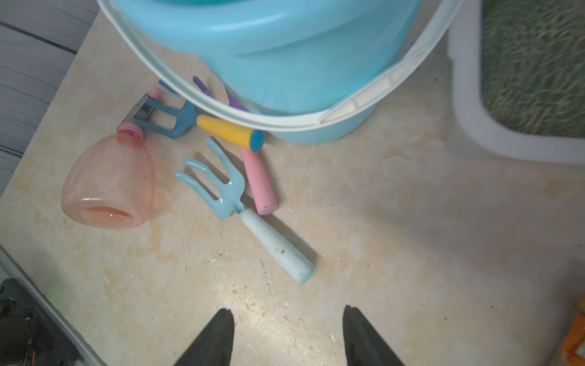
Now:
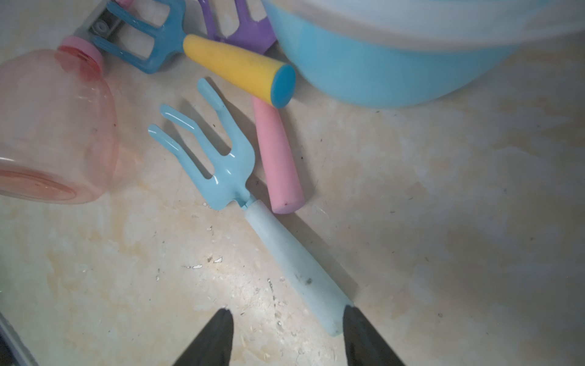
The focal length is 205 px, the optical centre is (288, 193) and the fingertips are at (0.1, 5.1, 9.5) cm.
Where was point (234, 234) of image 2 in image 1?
[236, 234]
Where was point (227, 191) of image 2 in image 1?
[229, 206]
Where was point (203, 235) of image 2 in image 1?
[215, 238]
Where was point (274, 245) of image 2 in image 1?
[261, 233]
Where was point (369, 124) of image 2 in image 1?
[312, 154]
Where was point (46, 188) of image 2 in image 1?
[115, 217]
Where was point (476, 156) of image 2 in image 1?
[375, 164]
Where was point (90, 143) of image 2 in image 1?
[136, 187]
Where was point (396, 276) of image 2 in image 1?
[339, 244]
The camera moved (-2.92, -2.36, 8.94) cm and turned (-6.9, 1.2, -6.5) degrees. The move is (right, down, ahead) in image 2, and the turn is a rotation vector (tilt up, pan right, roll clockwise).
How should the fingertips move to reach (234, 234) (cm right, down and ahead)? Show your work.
In image 1: (236, 234)
Lens distortion: small
With the camera's turn undone = (236, 234) rotated by (6.9, -1.2, 6.5) degrees = (229, 203)
Disparity in y = 203 − 234 = -31 px
Pixels from centre = 203 − 193 = 10 px
Depth = (focal length × move down − pixels from centre × move ahead) / disparity = (205 × (-2.36) − 10 × 8.94) / (-31) = (-483.8 − 89.4) / (-31) = -573.2 / (-31) = 18.5 cm
Right of the camera ≈ -4.8 cm
Down from the camera ≈ 3.5 cm
From the fingertips = (right, down, depth) − fingertips = (-4.8, 3.5, 18.5) − (0.1, 5.1, 9.5) = (-4.9, -1.6, 9.0) cm
Between the fingers? no
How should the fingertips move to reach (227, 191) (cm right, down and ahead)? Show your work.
In image 1: (229, 206)
Lens distortion: small, but non-square pixels can throw off triangulation
Estimated depth ≈ 16.7 cm
Right of the camera = (x − centre x) × depth / focal length = (227 − 288) × 16.7 / 205 = -5.0 cm
Down from the camera = (y − centre y) × depth / focal length = (191 − 193) × 16.7 / 205 = -0.2 cm
From the fingertips = (right, down, depth) − fingertips = (-5.0, -0.2, 16.7) − (0.1, 5.1, 9.5) = (-5.1, -5.3, 7.2) cm
Between the fingers? no
